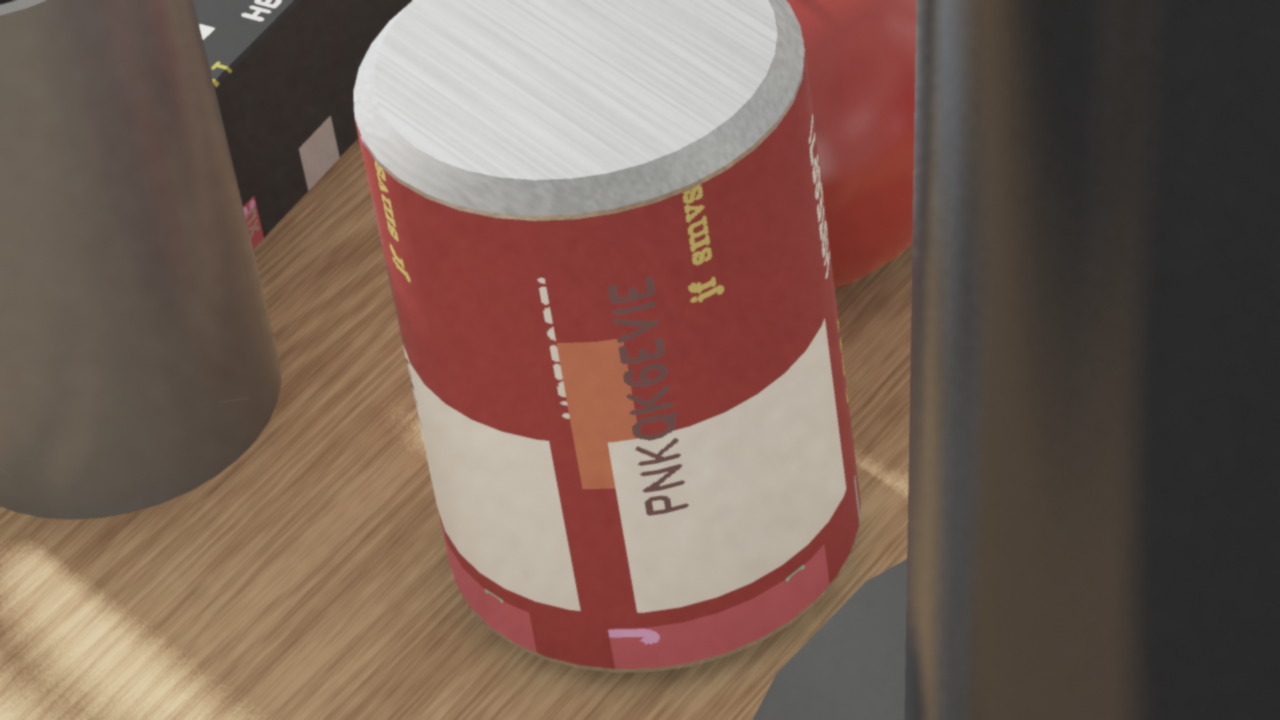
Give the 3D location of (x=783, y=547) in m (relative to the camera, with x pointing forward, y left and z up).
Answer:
(0.721, -0.024, -0.032)

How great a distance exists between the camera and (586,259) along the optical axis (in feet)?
2.191

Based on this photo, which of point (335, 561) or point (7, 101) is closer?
point (7, 101)

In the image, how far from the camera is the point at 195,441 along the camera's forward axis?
0.779m

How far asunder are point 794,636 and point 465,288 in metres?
0.099

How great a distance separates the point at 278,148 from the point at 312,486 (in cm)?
8.4

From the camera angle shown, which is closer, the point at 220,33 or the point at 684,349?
the point at 684,349

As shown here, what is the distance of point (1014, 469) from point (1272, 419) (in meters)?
0.028

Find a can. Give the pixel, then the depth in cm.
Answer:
[616,317], 67.6 cm

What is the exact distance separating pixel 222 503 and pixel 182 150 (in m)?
0.072

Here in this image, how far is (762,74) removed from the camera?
2.218 ft

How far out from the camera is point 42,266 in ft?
2.436

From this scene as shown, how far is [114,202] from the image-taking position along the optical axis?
0.739m

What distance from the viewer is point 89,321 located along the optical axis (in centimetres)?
75.2

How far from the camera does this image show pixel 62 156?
0.729 metres

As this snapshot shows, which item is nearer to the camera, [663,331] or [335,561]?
[663,331]

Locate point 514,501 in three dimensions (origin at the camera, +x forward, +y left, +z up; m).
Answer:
(0.709, 0.021, -0.024)

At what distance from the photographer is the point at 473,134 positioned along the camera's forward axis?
67.4 cm
